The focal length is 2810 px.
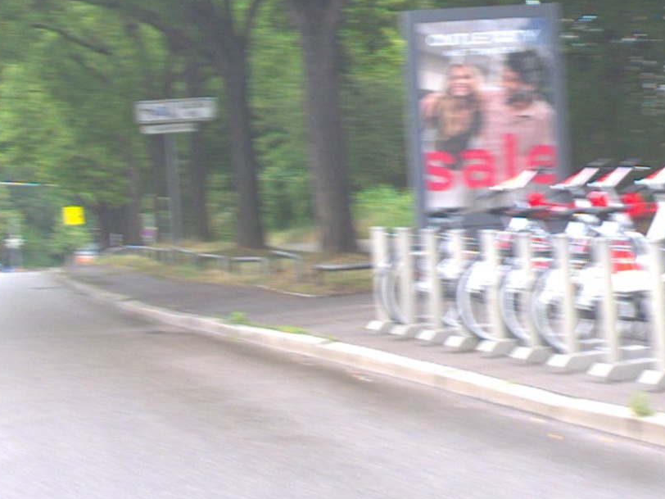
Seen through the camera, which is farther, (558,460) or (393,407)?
(393,407)

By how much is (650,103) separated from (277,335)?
71.3 feet

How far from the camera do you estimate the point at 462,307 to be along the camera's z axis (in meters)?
19.5

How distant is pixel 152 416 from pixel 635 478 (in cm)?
478

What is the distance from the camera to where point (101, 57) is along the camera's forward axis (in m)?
67.2

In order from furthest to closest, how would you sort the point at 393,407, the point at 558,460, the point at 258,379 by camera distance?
1. the point at 258,379
2. the point at 393,407
3. the point at 558,460

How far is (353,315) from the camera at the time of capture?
2425 cm

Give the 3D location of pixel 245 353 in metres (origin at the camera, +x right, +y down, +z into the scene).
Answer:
(-0.69, 0.82, 22.42)

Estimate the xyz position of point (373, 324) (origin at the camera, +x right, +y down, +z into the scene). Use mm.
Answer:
(328, 594, 22600)

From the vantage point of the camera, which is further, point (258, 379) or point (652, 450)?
point (258, 379)

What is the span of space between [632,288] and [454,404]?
140 centimetres

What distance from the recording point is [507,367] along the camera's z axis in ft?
56.8

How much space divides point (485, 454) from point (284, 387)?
4.51 m

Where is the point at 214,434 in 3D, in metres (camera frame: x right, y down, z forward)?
(-0.64, 0.99, 15.27)

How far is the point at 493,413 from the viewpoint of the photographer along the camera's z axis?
15600 mm

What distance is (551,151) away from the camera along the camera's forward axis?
25043 mm

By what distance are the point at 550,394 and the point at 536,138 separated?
9651 millimetres

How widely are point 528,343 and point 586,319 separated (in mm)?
1693

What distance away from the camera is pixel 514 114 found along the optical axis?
82.1ft

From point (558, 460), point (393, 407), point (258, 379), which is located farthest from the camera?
point (258, 379)

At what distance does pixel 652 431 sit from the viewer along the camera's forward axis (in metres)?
13.6

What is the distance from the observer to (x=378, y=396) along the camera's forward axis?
56.2ft
